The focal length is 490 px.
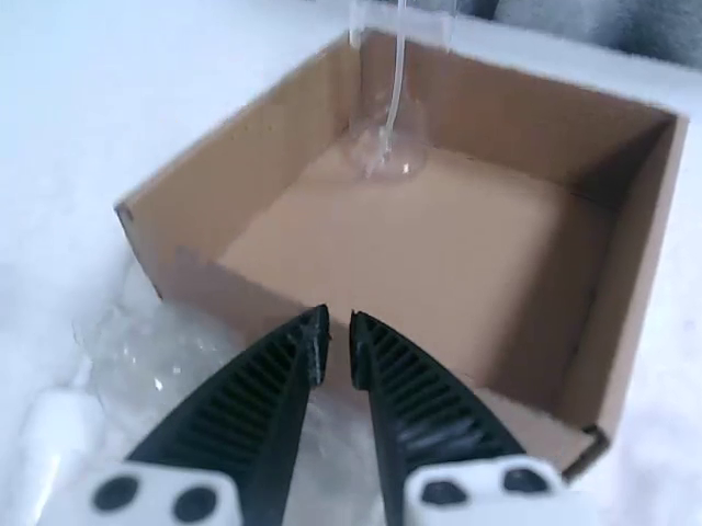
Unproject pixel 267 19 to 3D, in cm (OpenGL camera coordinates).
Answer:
(-7.9, 21.0, -42.6)

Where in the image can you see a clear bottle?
[165, 350]

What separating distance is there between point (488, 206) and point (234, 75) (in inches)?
8.11

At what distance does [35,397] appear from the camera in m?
0.185

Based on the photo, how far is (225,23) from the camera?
0.415 m

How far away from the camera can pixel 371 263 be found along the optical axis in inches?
10.10

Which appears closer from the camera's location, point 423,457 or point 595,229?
point 423,457

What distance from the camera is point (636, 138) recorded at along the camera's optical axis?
0.261 m

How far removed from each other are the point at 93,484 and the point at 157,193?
14.4 centimetres

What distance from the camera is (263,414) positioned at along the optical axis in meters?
0.097

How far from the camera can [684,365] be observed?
0.212m

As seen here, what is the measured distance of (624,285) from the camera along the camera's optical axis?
19.1 centimetres

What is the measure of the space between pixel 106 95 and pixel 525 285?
0.957ft

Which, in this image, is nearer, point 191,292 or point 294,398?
point 294,398

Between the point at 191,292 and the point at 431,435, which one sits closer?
the point at 431,435

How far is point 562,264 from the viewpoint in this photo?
10.30 inches

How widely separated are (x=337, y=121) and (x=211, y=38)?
16.4cm

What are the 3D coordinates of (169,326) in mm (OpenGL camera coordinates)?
(-77, -25, -200)
